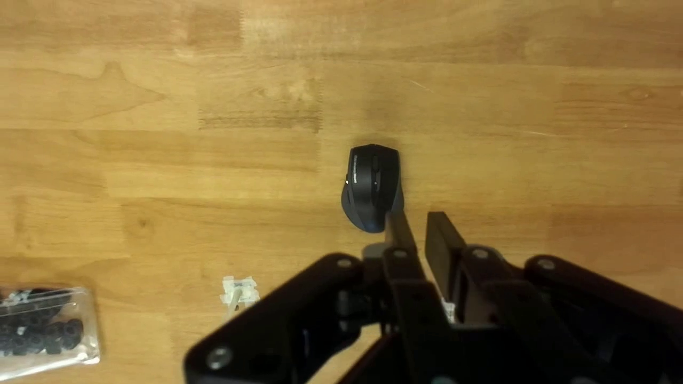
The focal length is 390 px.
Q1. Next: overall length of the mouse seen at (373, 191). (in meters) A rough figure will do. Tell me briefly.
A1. At full length, the mouse seen at (373, 191) measures close to 0.10 m.

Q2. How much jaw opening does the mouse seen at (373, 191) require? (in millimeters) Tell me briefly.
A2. The real width of the mouse seen at (373, 191) is roughly 65 mm.

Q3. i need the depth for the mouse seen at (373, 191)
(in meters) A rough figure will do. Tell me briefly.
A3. From the lens, the mouse seen at (373, 191) is about 0.42 m away.

